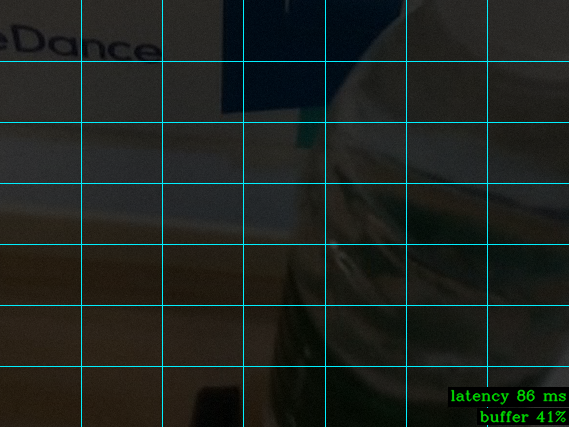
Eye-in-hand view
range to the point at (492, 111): 17.1 centimetres
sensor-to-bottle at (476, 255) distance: 19.1 centimetres
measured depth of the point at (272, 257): 33.1 centimetres
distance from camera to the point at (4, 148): 36.2 centimetres
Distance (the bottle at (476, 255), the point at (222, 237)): 14.3 centimetres
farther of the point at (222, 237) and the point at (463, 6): the point at (222, 237)
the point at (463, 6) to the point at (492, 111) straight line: 1.9 centimetres
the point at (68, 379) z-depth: 31.8 centimetres
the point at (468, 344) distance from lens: 20.6 centimetres
